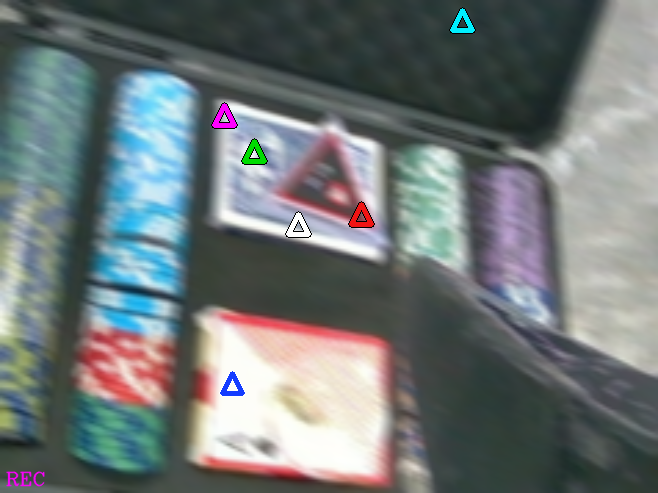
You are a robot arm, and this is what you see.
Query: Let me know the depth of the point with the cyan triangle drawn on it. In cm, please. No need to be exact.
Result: 49
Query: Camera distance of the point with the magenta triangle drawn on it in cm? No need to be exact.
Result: 42
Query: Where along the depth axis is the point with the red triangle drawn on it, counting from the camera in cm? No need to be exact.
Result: 43
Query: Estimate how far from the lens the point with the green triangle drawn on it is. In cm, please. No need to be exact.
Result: 42
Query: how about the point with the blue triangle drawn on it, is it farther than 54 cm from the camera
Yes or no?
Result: no
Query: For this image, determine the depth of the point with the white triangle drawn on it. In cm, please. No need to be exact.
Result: 41
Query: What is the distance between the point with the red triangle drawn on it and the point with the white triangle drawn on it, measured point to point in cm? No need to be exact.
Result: 3
